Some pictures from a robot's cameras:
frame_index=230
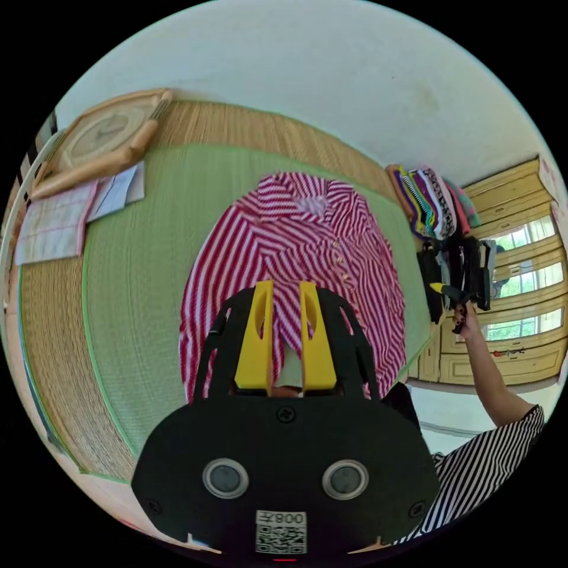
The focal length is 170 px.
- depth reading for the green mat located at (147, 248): 21.2 cm
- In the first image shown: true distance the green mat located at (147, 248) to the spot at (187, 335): 15.7 cm
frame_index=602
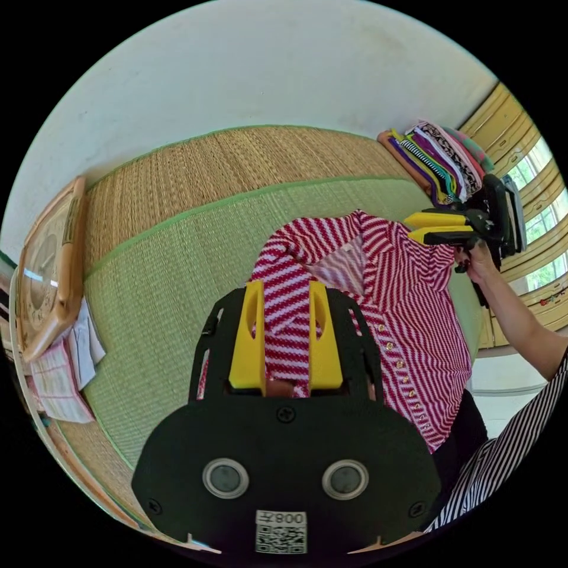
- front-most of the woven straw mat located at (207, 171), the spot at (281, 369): the spot at (281, 369)
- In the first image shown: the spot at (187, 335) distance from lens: 22.0 cm
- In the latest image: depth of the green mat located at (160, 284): 19.0 cm
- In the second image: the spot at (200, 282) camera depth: 20.5 cm
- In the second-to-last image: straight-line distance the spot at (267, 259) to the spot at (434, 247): 107.0 cm
